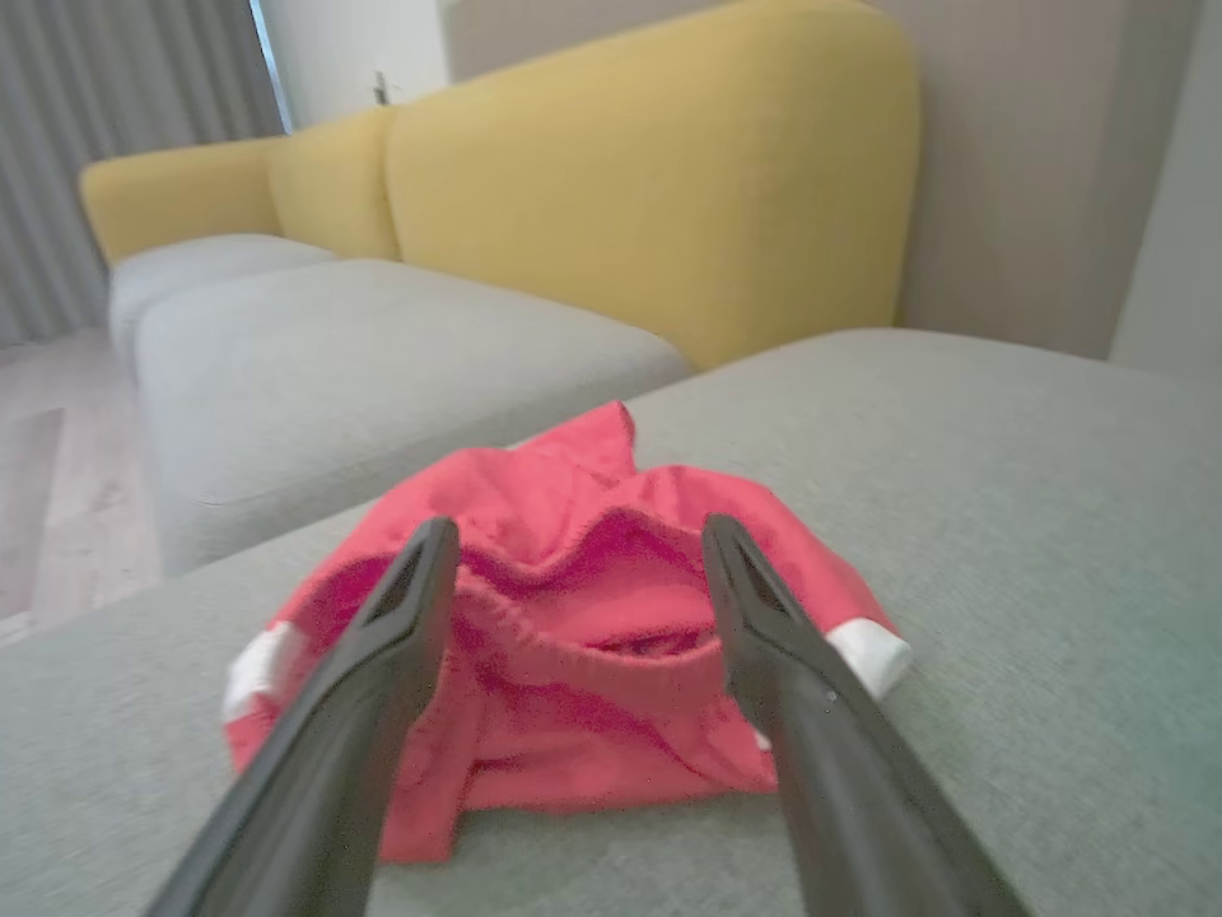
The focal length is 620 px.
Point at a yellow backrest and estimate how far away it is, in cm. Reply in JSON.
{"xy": [330, 195], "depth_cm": 174.7}
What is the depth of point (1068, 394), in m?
0.418
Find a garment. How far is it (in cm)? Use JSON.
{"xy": [579, 717], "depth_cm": 17.8}
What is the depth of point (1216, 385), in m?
0.802
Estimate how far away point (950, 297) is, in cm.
81.3
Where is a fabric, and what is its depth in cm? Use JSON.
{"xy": [330, 371], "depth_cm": 64.9}
